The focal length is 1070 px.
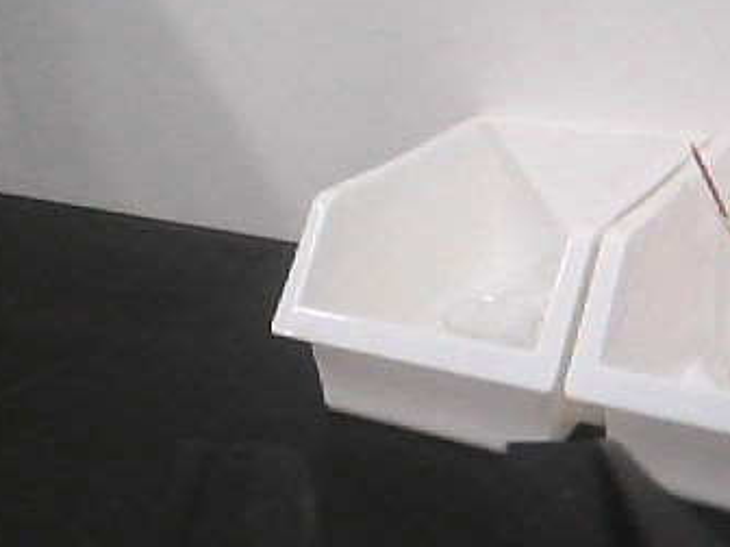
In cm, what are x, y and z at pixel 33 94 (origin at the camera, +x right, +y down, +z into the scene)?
(-28.3, -15.4, 92.7)

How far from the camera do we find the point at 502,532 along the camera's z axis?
0.308ft

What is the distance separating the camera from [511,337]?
0.618 m

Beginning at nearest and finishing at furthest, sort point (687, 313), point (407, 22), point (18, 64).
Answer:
point (687, 313) → point (407, 22) → point (18, 64)

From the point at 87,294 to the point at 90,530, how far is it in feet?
0.945

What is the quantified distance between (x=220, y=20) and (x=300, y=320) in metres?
0.339

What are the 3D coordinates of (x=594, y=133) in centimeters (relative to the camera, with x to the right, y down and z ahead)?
(14.0, -8.6, 64.7)

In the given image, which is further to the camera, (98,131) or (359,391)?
(98,131)

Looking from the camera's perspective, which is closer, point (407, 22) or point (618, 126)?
point (618, 126)

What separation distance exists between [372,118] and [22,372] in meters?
0.284

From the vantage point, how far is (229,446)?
0.547 metres

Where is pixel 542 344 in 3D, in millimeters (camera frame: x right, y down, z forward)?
(78, 31, 471)

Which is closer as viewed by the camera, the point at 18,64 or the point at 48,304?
the point at 48,304

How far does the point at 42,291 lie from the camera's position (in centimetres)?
76.2

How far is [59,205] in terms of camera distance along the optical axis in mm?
951

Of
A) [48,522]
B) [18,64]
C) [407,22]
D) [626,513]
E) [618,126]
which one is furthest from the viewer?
[18,64]

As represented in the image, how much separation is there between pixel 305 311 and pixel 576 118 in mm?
235

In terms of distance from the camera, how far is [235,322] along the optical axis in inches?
27.15

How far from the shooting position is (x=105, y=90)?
0.879 metres

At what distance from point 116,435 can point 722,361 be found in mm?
320

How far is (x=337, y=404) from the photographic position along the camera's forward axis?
1.863 feet

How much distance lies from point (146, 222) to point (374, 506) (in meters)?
0.463

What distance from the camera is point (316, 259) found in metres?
0.545
